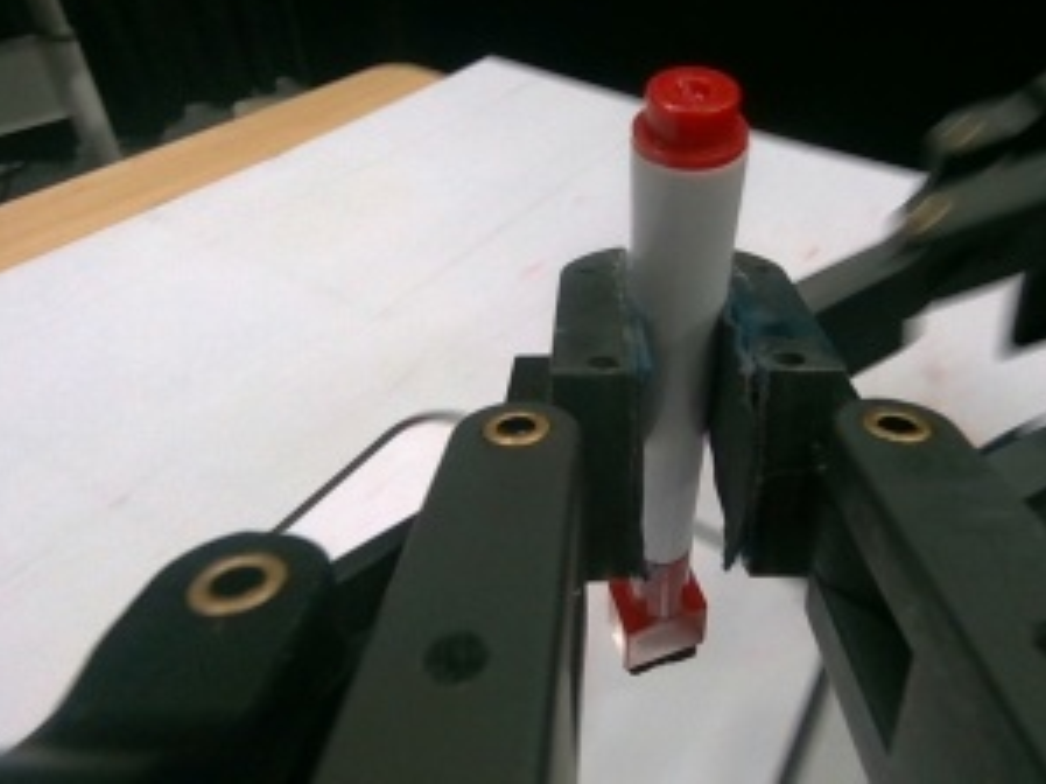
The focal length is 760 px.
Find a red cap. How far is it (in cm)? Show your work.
Position in the image: (690, 127)
Opposite edges: (690, 68), (690, 166)
Size in pixels = 166 - 68 = 98 px
True size ≈ 1.1 cm
Depth = focal length · true size / size in pixels = 760 · 1.1 / 98 = 8.5 cm
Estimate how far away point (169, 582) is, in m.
0.060
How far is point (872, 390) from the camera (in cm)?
30.3
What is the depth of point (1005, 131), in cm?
14.3
